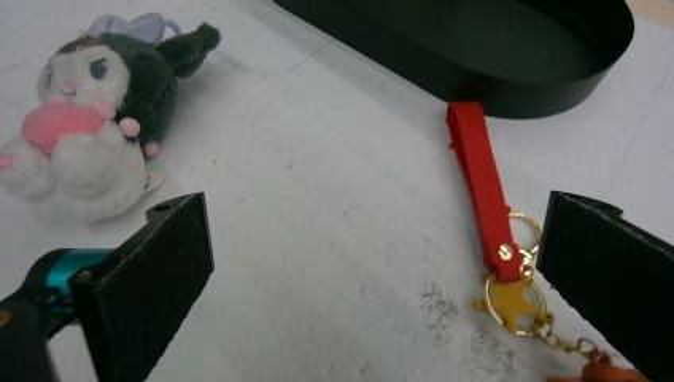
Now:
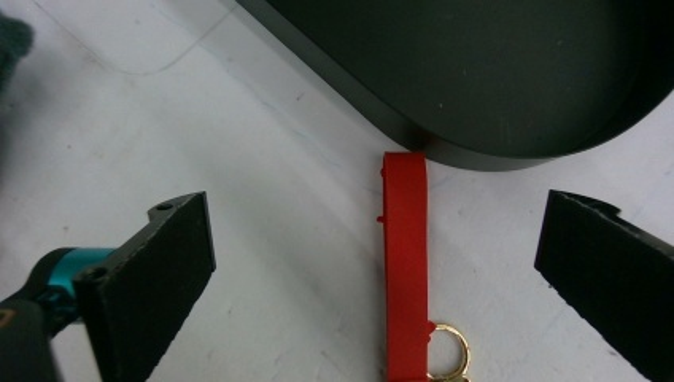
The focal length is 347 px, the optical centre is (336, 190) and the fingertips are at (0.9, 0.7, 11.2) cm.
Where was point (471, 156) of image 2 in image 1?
[520, 101]
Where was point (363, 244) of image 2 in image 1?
[441, 164]
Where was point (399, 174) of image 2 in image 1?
[464, 112]
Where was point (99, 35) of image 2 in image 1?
[243, 55]
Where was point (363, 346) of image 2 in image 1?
[456, 232]
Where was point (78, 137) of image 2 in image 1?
[226, 108]
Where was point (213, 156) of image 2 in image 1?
[325, 115]
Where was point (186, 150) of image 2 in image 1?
[305, 112]
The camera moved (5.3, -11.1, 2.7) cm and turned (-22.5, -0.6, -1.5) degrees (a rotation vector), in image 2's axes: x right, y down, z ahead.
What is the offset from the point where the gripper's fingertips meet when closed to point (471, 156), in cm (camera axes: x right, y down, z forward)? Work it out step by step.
Match in image 1: (520, 101)
Lens distortion: small
With the camera's turn undone = (520, 101) rotated by (22.5, 0.6, 1.5) degrees = (568, -65)
Parallax in y = -65 - 156 = -221 px
Pixels from centre = -65 - 190 = -255 px
Depth = (focal length × move down - pixels from centre × move ahead) / parallax = (347 × (-11.1) - (-255) × 2.7) / (-221) = (-3851.7 - (-688.5)) / (-221) = -3163.2 / (-221) = 14.3 cm
Right of the camera = (x - centre x) × depth / focal length = (471 - 336) × 14.3 / 347 = 5.6 cm
Down from the camera = (y - centre y) × depth / focal length = (156 - 190) × 14.3 / 347 = -1.4 cm
From the fingertips = (right, down, depth) - fingertips = (5.6, -1.4, 14.3) - (0.9, 0.7, 11.2) = (4.7, -2.1, 3.1) cm
Would closing now pinch that exact spot? no
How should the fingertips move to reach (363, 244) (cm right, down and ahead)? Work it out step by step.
Match in image 1: (441, 164)
Lens distortion: small
With the camera's turn undone = (441, 164) rotated by (22.5, 0.6, 1.5) degrees = (460, 18)
Parallax in y = 18 - 244 = -226 px
Pixels from centre = 18 - 190 = -172 px
Depth = (focal length × move down - pixels from centre × move ahead) / parallax = (347 × (-11.1) - (-172) × 2.7) / (-226) = (-3851.7 - (-464.4)) / (-226) = -3387.3 / (-226) = 15.0 cm
Right of the camera = (x - centre x) × depth / focal length = (363 - 336) × 15.0 / 347 = 1.2 cm
Down from the camera = (y - centre y) × depth / focal length = (244 - 190) × 15.0 / 347 = 2.3 cm
From the fingertips = (right, down, depth) - fingertips = (1.2, 2.3, 15.0) - (0.9, 0.7, 11.2) = (0.3, 1.6, 3.8) cm
Would closing now pinch that exact spot? no
